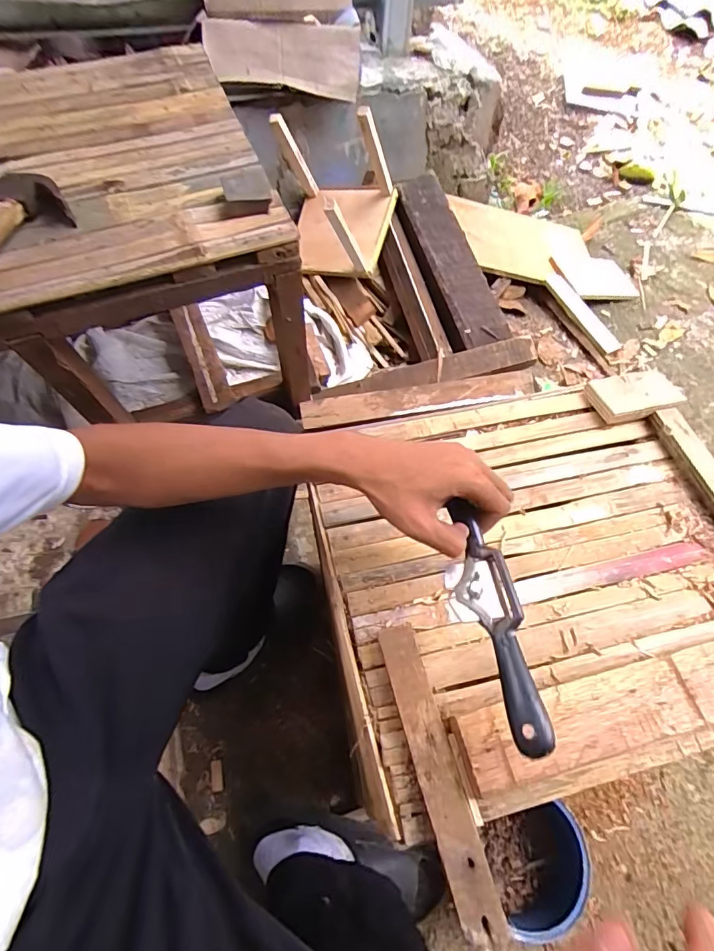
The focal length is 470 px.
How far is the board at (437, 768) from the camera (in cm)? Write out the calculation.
Endpoints: (394, 627), (491, 950)
Real size ≈ 26.0 cm
Size in pixels = √((491 − 394)² + (950 − 627)²) = 337 px
Distance from the camera = focal length × real size ÷ size in pixels = 470 × 26.0 ÷ 337 = 36.3 cm
